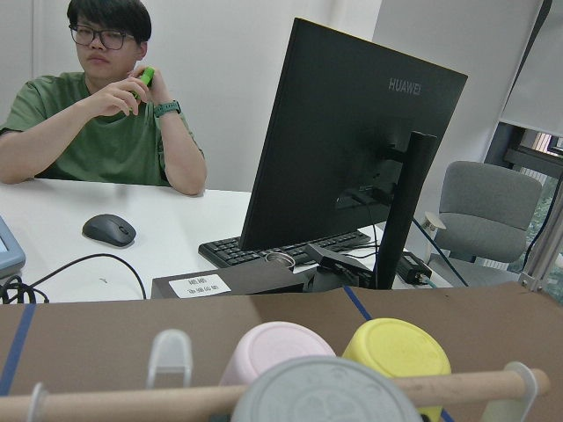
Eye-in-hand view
Held up as a printed transparency and seen from its reverse side, which side of the mouse would the black monitor be on, left or right? Answer: Left
If the camera wanted to lean toward the mouse, which way would it lean, right or left? Answer: Left
If pixels are streamed from the bottom row upward, does the black monitor arrive after the mouse? Answer: Yes
